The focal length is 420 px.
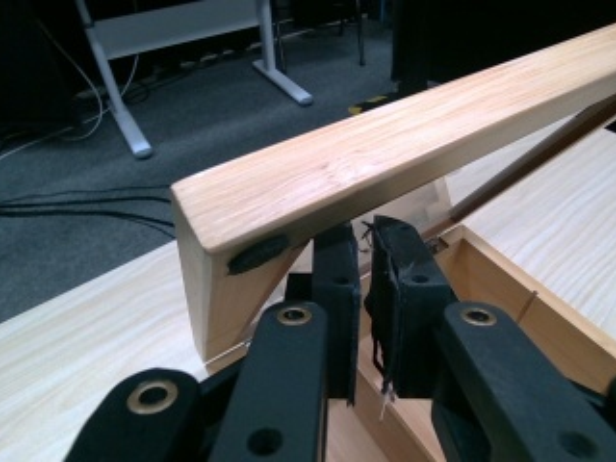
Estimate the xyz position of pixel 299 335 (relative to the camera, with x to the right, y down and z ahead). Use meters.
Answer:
(-0.001, 0.017, 0.067)

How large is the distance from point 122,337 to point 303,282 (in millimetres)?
328

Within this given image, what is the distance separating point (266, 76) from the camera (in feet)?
7.00

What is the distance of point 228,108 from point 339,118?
51.6 cm

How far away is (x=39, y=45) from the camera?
1476 millimetres

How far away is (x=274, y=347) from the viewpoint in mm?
65

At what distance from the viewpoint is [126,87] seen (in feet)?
6.28

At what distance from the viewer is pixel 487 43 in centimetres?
130.4

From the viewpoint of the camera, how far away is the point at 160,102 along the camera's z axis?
1998 mm

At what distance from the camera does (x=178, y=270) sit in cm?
41.9

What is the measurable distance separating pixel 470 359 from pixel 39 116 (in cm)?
198.4

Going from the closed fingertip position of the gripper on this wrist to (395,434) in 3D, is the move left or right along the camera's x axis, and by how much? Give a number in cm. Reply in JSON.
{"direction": "right", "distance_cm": 4.0}

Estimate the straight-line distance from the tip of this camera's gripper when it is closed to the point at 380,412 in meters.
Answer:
0.19

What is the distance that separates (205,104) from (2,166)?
83.7 cm

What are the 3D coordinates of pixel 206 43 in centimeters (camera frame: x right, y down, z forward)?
(-55.3, -103.2, 231.5)

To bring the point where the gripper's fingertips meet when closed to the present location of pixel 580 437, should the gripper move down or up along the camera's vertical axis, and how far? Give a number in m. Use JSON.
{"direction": "down", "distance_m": 0.017}

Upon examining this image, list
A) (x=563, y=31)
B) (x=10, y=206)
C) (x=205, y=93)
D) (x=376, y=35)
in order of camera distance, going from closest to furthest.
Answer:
(x=563, y=31) < (x=10, y=206) < (x=205, y=93) < (x=376, y=35)

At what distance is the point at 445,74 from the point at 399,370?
163.7cm

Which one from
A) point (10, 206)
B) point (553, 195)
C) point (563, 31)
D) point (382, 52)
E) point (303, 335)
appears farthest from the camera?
point (382, 52)

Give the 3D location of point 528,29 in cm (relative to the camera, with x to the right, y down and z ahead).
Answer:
(63.3, -57.8, 116.6)

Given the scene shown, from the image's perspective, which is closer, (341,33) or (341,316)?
(341,316)

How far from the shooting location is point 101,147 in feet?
5.67

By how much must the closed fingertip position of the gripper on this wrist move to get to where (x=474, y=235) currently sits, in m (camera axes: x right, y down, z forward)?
(0.117, -0.004, 0.211)

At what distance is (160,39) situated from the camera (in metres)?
1.83

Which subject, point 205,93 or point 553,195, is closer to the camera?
point 553,195

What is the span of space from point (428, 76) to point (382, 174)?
1.69 metres

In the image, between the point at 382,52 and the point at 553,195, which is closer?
the point at 553,195
